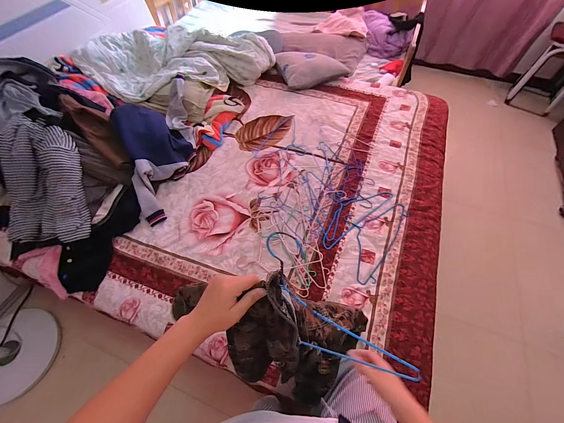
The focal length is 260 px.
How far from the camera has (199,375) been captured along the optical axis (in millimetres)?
1199

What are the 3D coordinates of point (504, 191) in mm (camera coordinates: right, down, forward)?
(1645, -151, 1893)

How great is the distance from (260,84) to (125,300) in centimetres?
143.4

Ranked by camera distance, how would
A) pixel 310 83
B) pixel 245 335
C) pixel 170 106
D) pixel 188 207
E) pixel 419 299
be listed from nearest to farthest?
pixel 245 335
pixel 419 299
pixel 188 207
pixel 170 106
pixel 310 83

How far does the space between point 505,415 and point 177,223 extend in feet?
5.809

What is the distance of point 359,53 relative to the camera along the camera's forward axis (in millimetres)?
2044

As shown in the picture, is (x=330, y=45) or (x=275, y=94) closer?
(x=275, y=94)

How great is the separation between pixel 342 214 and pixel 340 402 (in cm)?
70.9

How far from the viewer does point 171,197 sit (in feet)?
3.924

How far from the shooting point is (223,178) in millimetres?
1257

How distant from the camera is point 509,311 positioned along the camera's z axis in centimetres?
139.1

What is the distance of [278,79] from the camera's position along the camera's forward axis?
5.686ft

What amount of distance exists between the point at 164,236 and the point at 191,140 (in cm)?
52.0

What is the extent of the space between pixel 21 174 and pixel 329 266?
128.3 centimetres

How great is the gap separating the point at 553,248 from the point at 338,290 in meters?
1.675

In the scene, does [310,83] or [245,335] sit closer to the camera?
[245,335]

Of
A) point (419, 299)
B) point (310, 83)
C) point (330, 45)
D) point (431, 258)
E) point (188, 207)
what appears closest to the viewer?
point (419, 299)

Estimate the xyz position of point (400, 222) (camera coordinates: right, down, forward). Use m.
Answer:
(0.523, 0.047, 1.127)

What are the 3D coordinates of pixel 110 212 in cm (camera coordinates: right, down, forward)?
(-72.8, 0.4, 108.8)

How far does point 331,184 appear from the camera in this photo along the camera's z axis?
1.226 metres

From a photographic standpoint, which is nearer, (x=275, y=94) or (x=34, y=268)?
(x=34, y=268)

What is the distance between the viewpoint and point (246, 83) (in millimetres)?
1643

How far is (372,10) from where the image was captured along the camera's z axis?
2256mm
